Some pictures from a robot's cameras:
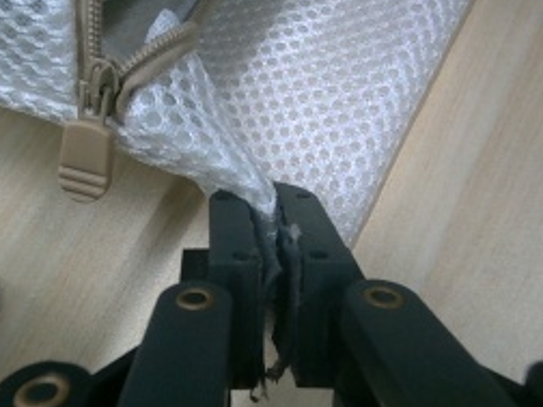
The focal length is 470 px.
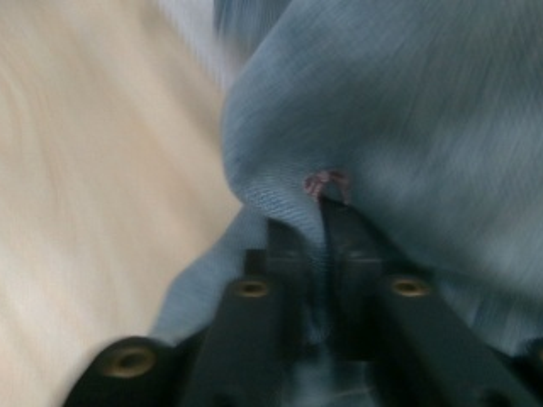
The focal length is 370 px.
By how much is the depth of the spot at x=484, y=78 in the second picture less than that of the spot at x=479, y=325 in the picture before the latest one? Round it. 3cm
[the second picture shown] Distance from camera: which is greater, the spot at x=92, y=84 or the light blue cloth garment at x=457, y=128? the spot at x=92, y=84
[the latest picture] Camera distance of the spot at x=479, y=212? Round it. 9cm
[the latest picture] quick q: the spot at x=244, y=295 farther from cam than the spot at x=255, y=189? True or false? false
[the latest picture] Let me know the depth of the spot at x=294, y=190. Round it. 9cm
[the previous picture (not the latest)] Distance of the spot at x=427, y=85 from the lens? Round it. 12cm
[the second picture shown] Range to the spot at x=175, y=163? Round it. 14cm
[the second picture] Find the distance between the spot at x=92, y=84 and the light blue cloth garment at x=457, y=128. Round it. 14cm
